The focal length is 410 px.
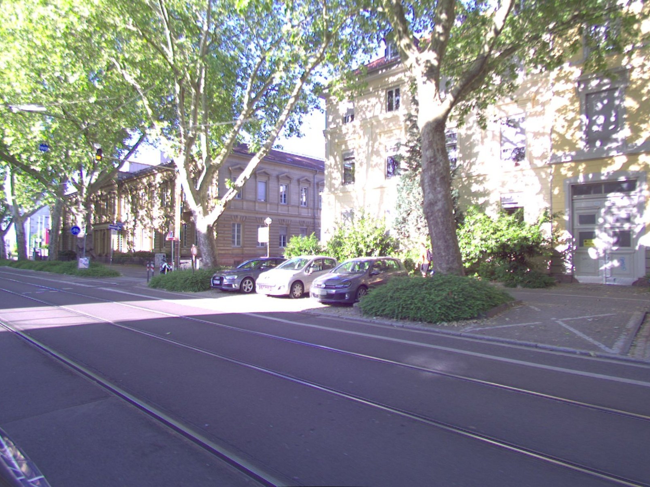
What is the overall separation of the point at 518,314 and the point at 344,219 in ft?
45.6

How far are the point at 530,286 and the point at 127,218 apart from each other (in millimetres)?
47109

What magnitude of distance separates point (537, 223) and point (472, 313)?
9288mm

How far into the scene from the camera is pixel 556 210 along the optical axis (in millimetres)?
18145

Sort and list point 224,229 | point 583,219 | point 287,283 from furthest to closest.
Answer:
point 224,229
point 583,219
point 287,283

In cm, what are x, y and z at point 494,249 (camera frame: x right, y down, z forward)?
(711, 25, 1706)

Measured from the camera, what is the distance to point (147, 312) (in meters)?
10.4

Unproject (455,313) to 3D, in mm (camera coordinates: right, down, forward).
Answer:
(3082, 1607, 9623)

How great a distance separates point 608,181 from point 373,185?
40.6ft

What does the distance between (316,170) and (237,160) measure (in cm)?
978

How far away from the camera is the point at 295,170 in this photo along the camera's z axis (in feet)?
138

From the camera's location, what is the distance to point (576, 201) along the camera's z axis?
17.9 m

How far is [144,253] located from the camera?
42.4 m

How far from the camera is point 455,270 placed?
11015 mm

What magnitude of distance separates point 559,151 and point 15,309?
21.0 meters

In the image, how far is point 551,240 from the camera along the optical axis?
16.9m

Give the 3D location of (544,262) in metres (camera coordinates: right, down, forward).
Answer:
(10.21, 0.85, 18.90)

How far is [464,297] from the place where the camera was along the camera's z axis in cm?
997

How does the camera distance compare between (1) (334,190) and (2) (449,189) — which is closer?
(2) (449,189)

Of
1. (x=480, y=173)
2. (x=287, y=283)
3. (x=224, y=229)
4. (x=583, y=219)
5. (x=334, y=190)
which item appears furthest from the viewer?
(x=224, y=229)

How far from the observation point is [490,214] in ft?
67.8

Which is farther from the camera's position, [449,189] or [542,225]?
[542,225]

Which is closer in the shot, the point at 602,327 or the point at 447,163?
the point at 602,327
